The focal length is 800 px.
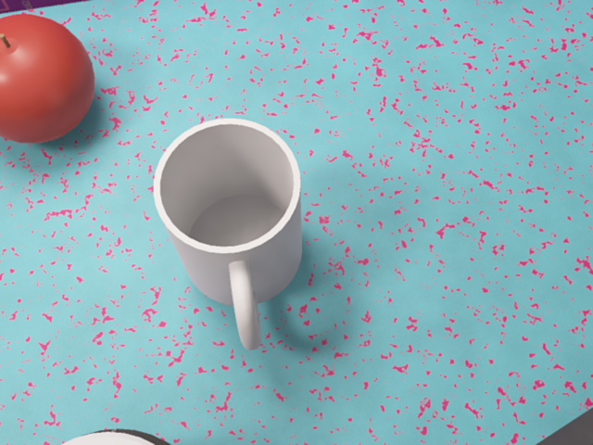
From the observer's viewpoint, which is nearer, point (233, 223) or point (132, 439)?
point (132, 439)

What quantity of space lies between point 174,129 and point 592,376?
0.289 meters

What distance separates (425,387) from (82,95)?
259 millimetres

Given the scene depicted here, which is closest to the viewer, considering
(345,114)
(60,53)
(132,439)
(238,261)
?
(132,439)

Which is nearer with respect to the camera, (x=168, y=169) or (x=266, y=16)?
(x=168, y=169)

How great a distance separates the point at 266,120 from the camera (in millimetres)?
505

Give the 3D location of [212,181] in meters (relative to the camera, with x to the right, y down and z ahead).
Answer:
(-0.048, -0.024, 0.455)

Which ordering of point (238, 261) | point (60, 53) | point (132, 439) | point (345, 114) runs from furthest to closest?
point (345, 114), point (60, 53), point (238, 261), point (132, 439)

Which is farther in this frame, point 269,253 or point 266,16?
point 266,16

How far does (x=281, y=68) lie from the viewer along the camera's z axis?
51.9 cm

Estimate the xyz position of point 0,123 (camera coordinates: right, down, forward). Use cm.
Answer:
(-17.0, -5.7, 45.6)

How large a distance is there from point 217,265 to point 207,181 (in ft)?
0.242

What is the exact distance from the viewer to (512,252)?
471 mm

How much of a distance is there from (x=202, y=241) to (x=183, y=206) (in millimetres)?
34

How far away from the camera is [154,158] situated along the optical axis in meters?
0.497

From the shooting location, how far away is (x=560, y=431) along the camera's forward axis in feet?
1.353

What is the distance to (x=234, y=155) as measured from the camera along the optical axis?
1.416 ft

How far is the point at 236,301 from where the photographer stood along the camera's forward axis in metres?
0.380

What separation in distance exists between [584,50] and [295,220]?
253mm

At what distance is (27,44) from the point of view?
44.7 cm

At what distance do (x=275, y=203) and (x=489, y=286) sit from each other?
0.135m

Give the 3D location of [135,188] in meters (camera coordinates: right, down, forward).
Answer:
(-0.099, -0.021, 0.490)

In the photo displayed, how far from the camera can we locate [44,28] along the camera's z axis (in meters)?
0.456
